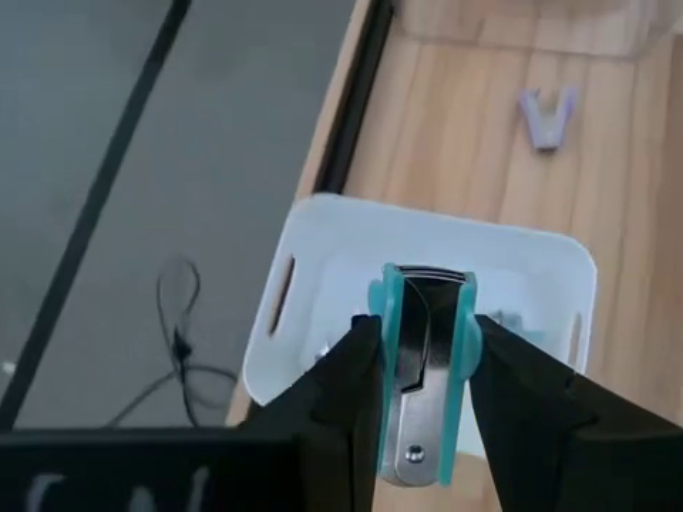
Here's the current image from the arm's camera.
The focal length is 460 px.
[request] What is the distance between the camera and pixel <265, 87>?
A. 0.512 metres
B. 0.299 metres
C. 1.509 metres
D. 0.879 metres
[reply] C
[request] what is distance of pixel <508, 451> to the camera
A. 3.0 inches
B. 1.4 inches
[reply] A
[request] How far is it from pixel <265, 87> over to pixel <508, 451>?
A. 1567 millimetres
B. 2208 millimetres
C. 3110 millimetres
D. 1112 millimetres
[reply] A
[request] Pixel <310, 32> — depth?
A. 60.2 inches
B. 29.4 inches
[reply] A
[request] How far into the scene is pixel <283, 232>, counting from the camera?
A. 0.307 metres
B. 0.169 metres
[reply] A
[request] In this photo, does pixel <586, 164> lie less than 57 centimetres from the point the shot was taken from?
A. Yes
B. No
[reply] A
